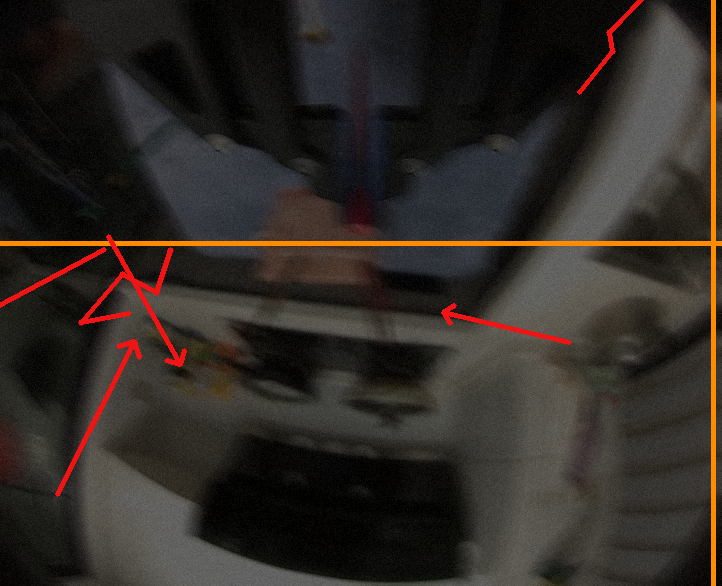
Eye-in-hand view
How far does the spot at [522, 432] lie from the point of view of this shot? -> 23.1 inches
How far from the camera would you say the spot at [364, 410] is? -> 36.8 inches
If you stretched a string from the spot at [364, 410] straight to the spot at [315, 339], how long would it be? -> 12.6 inches
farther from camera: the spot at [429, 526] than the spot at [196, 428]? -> No
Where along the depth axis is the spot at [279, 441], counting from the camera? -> 40.4 inches
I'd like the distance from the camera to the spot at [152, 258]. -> 34.6 inches
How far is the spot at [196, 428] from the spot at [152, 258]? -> 33.1 inches
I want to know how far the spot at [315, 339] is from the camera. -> 34.5 inches
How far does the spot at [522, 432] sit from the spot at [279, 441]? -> 36.7 inches
